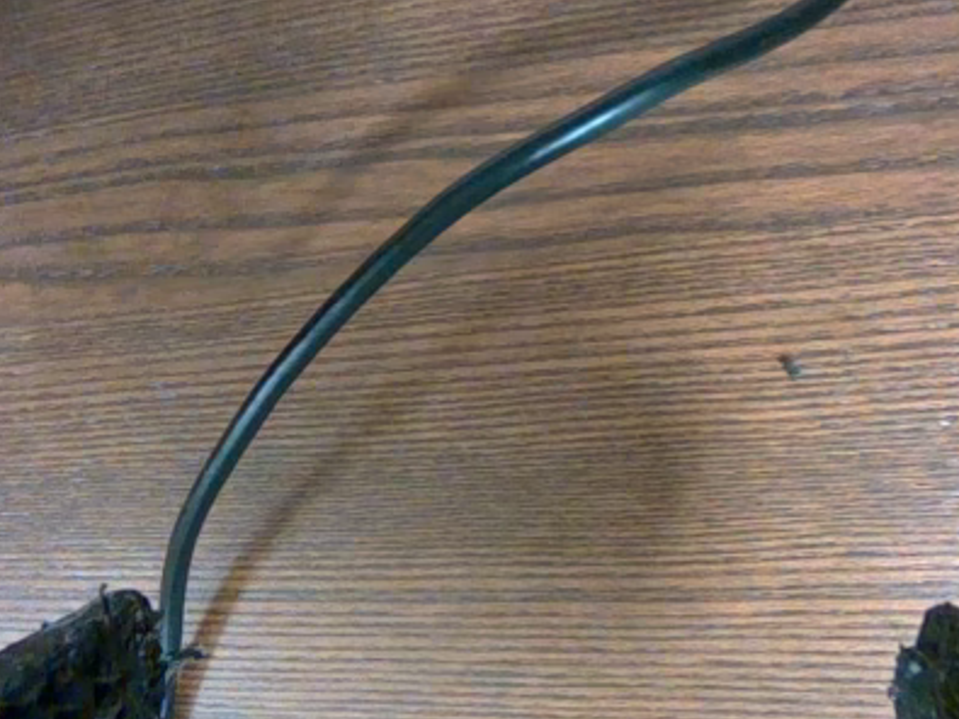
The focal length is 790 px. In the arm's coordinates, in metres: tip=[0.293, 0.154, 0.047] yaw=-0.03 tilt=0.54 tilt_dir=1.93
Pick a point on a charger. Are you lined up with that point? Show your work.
Charger: at (433, 222)
Where the gripper would land: (608, 553)
Error right in the picture ≈ -0.033 m
Error up in the picture ≈ 0.064 m
Picture right, in the arm's axes = (cos(yaw), sin(yaw)) = (cos(-0.03), sin(-0.03)) = (1.000, -0.030)
Picture up, in the arm's axes = (-sin(yaw), cos(yaw)) = (0.030, 1.000)
Move = error right · picture right + error up · picture up = -0.033 · (1.000, -0.030) + 0.064 · (0.030, 1.000) = (-0.031, 0.065) m
New position = tip + move = (0.293, 0.154) + (-0.031, 0.065) = (0.262, 0.219) m
Length of the move = √((-0.031)² + 0.065²) = 0.072 m
Lined up (within 0.02 m)? 0.072 ≥ 0.02, so no
